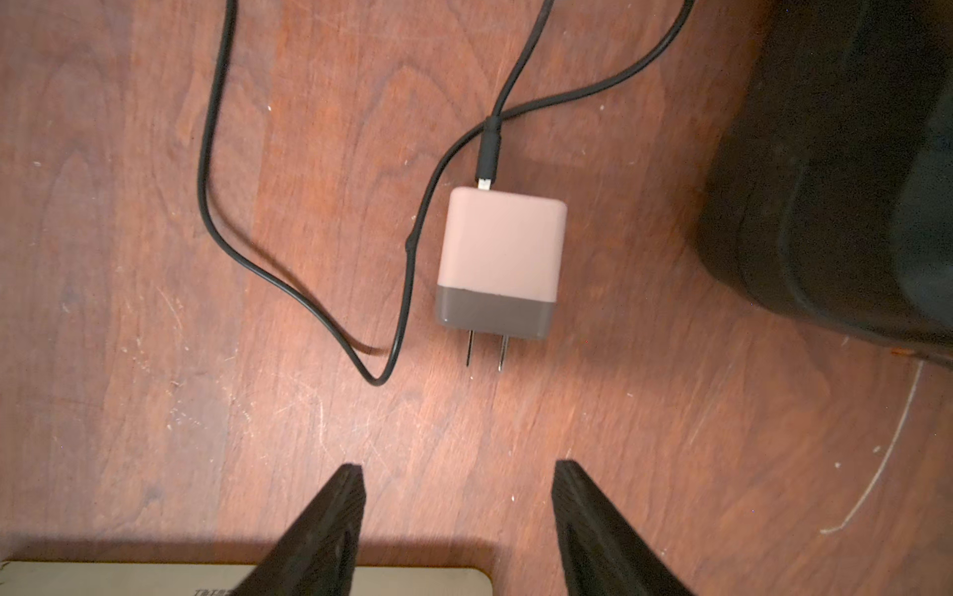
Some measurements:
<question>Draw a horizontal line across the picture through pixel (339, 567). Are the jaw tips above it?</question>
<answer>Yes.</answer>
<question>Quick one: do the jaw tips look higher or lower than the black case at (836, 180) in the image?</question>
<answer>The jaw tips are lower in the image.</answer>
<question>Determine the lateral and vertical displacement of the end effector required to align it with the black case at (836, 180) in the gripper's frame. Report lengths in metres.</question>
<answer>Move 0.088 m right and 0.075 m up.</answer>
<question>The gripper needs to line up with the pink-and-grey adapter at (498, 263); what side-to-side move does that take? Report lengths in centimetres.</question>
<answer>That's 1.2 cm right.</answer>
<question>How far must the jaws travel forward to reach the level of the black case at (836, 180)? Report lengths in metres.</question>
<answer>About 0.019 m, forward only.</answer>
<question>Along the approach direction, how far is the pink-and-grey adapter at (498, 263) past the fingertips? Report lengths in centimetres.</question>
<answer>Looks like 4.4 cm.</answer>
